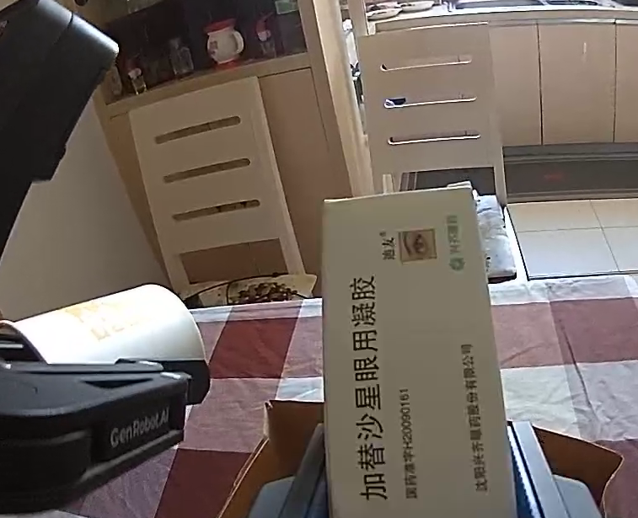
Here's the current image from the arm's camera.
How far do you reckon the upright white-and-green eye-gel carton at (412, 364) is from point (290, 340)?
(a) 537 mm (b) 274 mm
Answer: a
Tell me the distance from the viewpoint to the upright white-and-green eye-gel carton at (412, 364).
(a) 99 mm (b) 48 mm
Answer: a
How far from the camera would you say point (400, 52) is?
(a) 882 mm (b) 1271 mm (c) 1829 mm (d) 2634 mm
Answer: b
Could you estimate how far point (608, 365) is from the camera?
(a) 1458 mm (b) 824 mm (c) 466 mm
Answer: c
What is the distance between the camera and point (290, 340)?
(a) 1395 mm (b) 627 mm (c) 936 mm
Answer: b
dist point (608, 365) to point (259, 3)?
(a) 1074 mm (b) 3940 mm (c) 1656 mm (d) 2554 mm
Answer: a
